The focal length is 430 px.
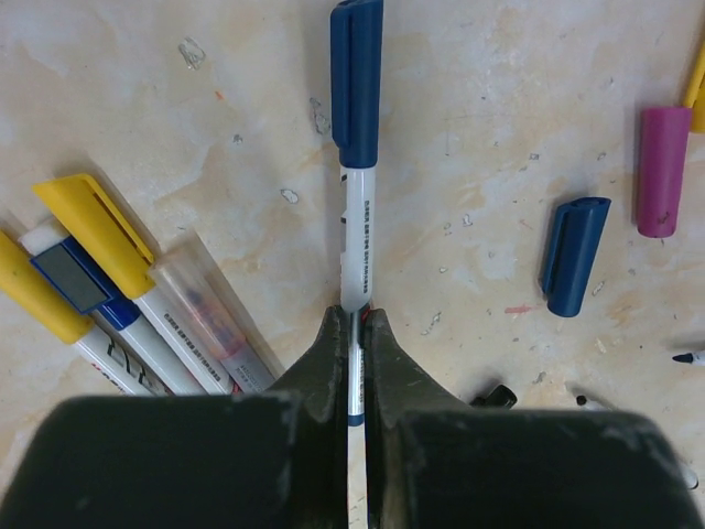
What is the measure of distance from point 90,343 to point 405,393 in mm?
117

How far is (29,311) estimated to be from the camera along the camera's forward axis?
0.136m

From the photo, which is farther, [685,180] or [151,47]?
[685,180]

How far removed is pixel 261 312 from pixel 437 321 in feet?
0.209

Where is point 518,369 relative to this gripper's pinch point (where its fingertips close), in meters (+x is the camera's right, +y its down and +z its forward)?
(0.063, 0.022, 0.021)

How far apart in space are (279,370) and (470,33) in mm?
129

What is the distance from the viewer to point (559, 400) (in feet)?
0.585

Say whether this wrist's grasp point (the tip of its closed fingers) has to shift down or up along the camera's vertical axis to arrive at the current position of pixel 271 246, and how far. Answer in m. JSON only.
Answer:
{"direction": "up", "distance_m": 0.025}

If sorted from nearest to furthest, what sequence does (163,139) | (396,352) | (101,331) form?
(396,352) < (163,139) < (101,331)

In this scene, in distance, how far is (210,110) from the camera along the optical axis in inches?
4.85

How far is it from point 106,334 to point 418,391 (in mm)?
118

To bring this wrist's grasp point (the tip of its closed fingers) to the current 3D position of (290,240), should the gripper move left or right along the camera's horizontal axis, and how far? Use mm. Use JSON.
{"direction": "left", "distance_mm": 23}

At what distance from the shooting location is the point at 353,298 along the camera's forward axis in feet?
0.446

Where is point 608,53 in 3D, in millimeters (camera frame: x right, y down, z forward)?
(73, -61, 124)

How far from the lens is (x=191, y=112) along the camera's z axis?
123 millimetres

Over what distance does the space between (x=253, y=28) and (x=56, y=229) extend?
8.2 centimetres

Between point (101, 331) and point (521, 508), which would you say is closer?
point (521, 508)

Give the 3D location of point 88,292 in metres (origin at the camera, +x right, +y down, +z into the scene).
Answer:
(-0.083, 0.008, 0.131)

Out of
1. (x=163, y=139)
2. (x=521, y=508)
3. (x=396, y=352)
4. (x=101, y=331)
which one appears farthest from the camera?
(x=101, y=331)

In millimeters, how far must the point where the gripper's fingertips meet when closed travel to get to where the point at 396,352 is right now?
47

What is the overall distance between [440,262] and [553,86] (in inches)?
2.51

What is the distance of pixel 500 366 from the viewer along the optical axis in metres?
0.169

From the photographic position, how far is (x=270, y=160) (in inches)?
5.12

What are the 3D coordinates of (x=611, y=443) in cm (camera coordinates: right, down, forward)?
(1.9, 1.3, 3.2)

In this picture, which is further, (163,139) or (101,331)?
(101,331)

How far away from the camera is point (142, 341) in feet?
0.473

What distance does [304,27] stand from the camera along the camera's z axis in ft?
0.380
